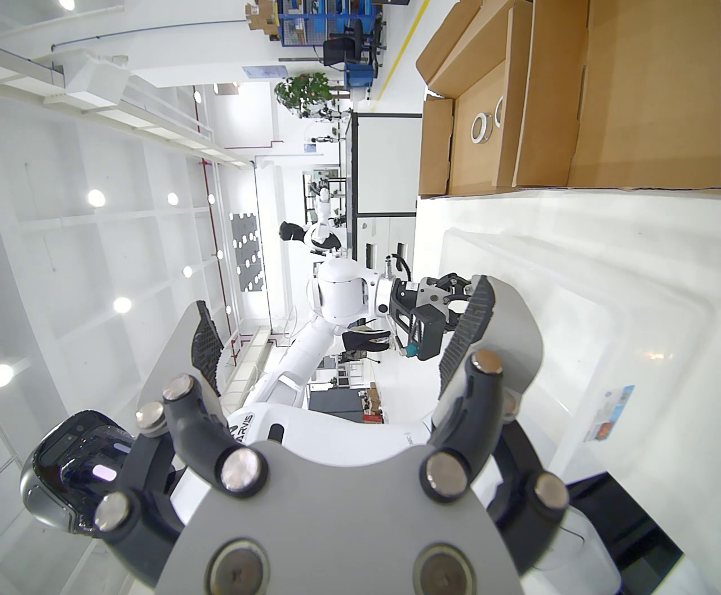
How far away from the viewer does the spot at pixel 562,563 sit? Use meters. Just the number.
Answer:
0.36
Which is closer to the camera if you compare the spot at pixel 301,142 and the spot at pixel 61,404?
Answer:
spot at pixel 61,404
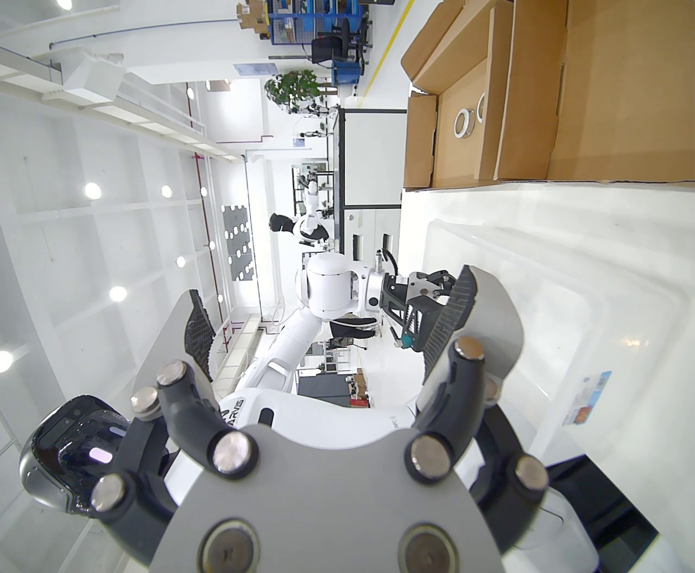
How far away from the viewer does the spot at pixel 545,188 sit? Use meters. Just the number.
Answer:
0.31
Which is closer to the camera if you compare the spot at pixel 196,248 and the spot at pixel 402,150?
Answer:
spot at pixel 402,150
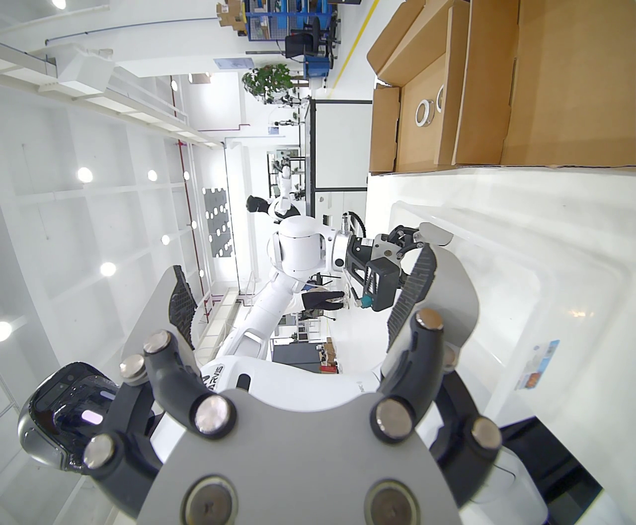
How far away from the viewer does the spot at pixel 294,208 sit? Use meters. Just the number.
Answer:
2.25
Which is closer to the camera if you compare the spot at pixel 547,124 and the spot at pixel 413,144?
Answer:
spot at pixel 547,124
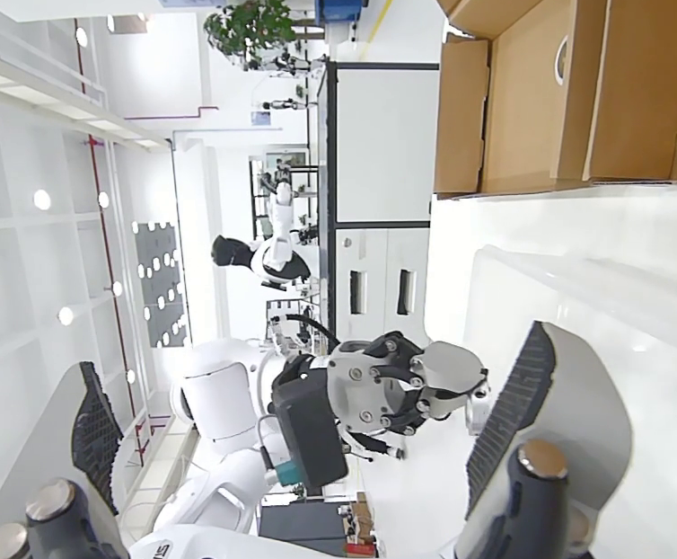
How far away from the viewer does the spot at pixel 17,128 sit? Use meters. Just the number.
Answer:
4.84
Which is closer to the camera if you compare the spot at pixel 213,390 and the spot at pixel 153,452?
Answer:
spot at pixel 213,390
